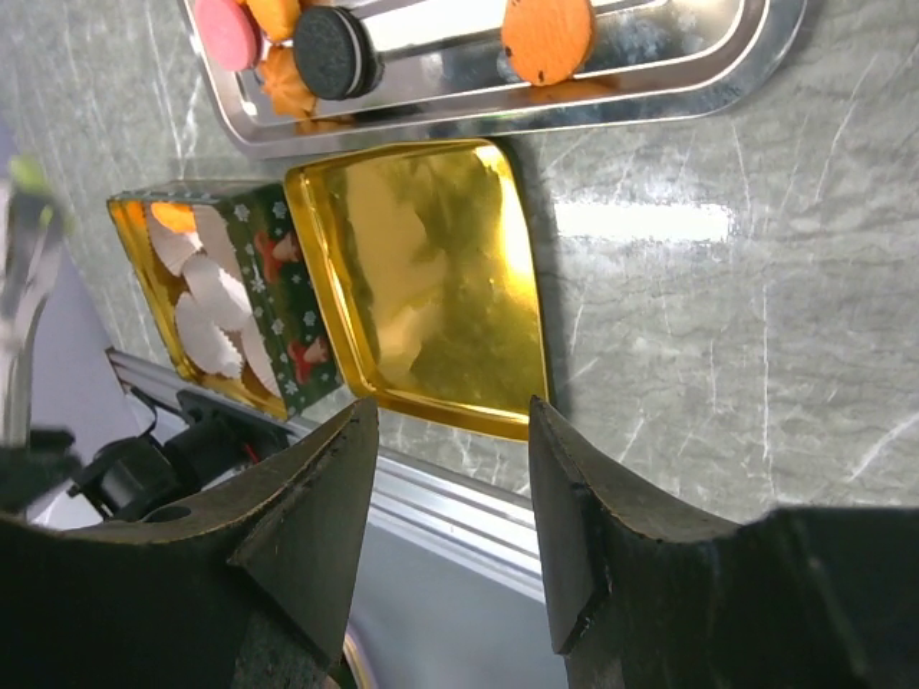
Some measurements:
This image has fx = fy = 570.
Which way, right or left, should you tell someone standing in front of the camera and facing it to turn so the silver tray at pixel (x=671, y=58) is straight ahead?
left

In the camera's image, would moving the orange cookie at pixel (x=547, y=35) straight to the left head it toward the black cookie at pixel (x=333, y=56)?
yes

Sweeping right in the camera image, does the gripper travel away from or toward the black cookie at pixel (x=333, y=56)?
away from

